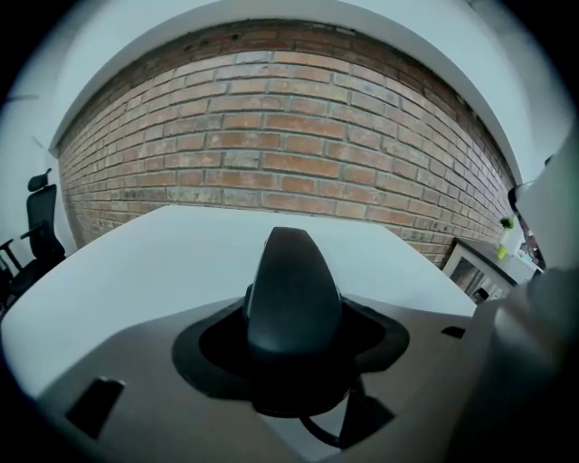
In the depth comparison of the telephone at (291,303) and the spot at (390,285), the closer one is the telephone at (291,303).
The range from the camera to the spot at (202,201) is 39.7 centimetres.
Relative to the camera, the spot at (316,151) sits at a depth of 34.8 centimetres.
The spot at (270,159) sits 35.6 centimetres from the camera.
